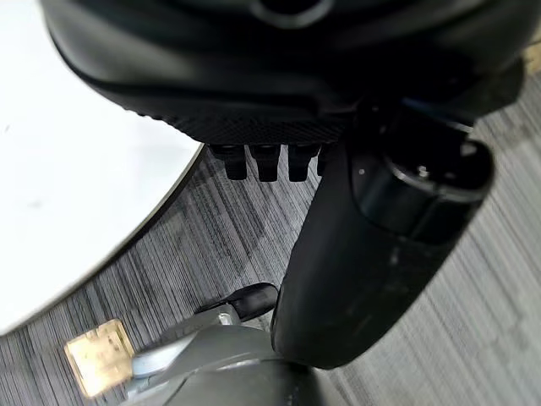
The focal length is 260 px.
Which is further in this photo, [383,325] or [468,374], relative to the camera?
[468,374]

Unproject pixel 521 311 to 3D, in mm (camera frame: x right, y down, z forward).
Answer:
(632, 258, 687)

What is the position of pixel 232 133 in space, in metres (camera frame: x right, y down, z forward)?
(-0.014, -0.023, 0.071)

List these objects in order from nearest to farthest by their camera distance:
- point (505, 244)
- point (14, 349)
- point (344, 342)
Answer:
point (344, 342)
point (14, 349)
point (505, 244)

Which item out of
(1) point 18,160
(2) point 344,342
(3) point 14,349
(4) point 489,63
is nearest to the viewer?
(4) point 489,63

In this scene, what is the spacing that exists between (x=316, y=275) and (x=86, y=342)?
735 mm

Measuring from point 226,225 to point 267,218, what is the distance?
0.339ft

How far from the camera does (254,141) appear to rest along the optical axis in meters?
0.076

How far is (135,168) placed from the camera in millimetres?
250

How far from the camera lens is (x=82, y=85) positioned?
0.871ft

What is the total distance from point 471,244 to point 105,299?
0.934 metres

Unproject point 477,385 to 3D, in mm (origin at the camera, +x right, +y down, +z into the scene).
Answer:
(468, 415, 628)

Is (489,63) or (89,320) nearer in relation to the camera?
(489,63)

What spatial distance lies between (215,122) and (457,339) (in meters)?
0.806

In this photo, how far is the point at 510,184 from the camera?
78.5 cm

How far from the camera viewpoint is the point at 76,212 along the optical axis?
235mm

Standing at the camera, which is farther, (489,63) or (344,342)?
(344,342)

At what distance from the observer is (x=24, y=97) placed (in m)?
0.255

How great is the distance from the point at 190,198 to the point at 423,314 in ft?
2.131

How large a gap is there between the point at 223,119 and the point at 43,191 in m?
0.272

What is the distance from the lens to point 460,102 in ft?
0.159

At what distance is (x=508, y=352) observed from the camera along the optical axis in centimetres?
65.6

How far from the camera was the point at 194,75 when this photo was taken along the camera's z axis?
4.7 cm
